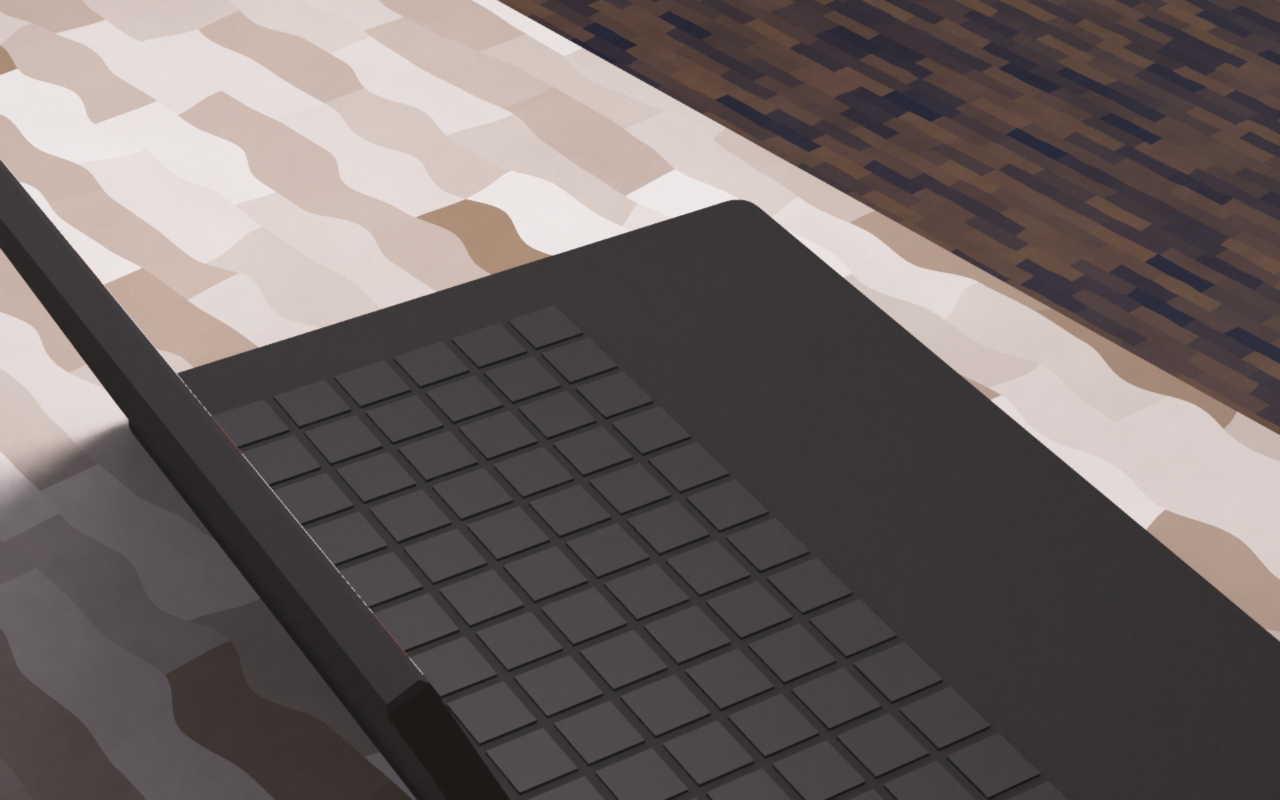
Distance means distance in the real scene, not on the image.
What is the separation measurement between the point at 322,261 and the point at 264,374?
7.8 cm

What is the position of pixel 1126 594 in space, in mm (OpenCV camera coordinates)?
(127, 51, 691)

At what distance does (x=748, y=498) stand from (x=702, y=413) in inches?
1.59

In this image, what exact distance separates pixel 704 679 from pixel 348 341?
0.564ft

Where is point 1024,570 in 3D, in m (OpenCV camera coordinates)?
(0.101, 0.045, 0.697)

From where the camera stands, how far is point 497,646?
663mm

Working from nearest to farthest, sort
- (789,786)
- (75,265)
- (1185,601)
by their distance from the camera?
(75,265), (789,786), (1185,601)

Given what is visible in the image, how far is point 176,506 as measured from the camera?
72.2 cm

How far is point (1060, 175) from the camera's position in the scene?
2.690 meters

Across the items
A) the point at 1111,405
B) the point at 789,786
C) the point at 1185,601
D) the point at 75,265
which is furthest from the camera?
the point at 1111,405

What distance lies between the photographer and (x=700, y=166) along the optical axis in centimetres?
87.4

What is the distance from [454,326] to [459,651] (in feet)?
0.466

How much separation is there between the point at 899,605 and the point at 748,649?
44mm

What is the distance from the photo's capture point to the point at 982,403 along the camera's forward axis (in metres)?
0.755

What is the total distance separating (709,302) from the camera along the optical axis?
2.592ft

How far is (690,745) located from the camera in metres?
0.637

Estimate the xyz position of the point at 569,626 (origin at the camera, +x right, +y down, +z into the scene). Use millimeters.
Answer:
(-18, 57, 670)

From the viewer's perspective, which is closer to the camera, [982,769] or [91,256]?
[982,769]

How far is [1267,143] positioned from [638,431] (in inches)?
84.35

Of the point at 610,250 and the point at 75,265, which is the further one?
the point at 610,250

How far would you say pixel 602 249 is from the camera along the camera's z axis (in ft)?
2.659

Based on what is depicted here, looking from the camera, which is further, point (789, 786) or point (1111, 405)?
point (1111, 405)

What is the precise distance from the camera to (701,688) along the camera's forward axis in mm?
654
